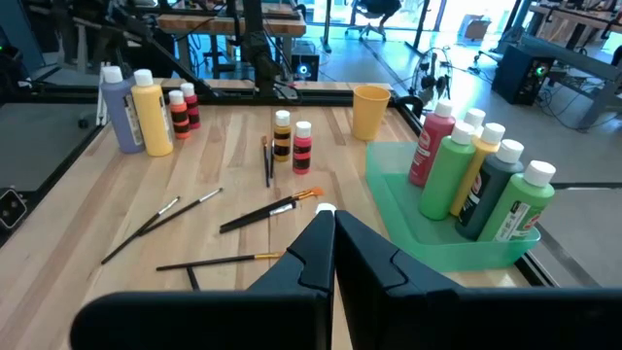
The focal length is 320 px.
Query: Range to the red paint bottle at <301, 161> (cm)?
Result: Maybe 58.2 centimeters.
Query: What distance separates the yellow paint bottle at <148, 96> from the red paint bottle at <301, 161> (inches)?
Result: Straight line: 11.6 inches.
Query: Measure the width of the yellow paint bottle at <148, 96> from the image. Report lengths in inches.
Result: Close to 1.9 inches.
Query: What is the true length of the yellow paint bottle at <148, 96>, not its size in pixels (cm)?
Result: It's 16.1 centimeters long.
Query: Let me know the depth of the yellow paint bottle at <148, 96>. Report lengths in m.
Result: It's 0.550 meters away.
